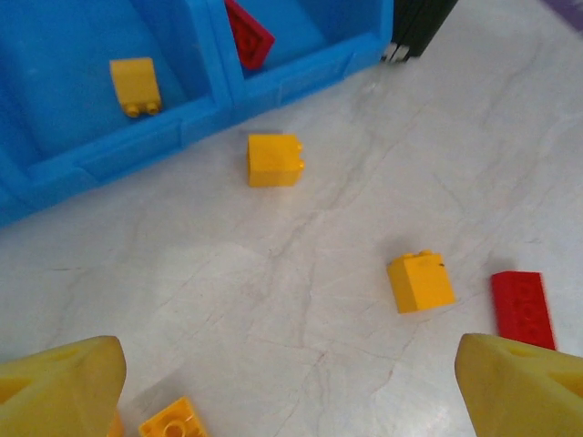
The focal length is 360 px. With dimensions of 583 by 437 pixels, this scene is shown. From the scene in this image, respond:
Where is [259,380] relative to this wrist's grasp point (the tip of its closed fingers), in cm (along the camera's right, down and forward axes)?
(-2.0, 7.9, 16.1)

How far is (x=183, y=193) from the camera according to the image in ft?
0.95

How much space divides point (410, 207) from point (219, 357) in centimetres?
20.2

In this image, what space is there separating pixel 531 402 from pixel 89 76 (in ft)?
1.18

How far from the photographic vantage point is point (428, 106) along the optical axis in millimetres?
355

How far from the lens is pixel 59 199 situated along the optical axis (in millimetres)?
247

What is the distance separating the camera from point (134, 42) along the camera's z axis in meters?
0.32

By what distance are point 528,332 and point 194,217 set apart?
276 millimetres

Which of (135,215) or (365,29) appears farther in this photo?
(365,29)

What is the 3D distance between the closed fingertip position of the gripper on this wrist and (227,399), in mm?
183

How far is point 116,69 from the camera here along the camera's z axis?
0.902 ft

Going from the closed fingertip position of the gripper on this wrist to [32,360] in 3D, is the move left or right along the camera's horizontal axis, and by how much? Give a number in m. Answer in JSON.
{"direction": "left", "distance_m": 0.055}

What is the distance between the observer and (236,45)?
1.048 ft

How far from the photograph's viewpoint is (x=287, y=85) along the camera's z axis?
0.28 metres

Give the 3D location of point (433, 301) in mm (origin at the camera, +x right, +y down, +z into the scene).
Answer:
(106, 60, 258)

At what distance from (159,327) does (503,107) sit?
389mm

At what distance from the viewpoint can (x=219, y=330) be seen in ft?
0.85

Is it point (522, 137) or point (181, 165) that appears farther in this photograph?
point (522, 137)

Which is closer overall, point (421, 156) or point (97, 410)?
point (97, 410)

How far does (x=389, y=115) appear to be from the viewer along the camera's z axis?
1.130 ft

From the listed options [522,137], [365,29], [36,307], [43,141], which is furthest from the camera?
[522,137]

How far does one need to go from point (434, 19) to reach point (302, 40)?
12.2 centimetres

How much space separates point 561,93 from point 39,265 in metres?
0.53

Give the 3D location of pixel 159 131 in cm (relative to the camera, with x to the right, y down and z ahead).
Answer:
(-8.7, -6.1, 24.5)

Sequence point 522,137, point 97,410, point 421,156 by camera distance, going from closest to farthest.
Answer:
point 97,410 < point 421,156 < point 522,137

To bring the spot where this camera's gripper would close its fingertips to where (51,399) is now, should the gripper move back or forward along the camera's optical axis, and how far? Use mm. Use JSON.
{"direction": "back", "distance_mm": 27}

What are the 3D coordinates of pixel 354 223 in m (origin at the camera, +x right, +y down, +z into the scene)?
(0.058, 0.003, 0.303)
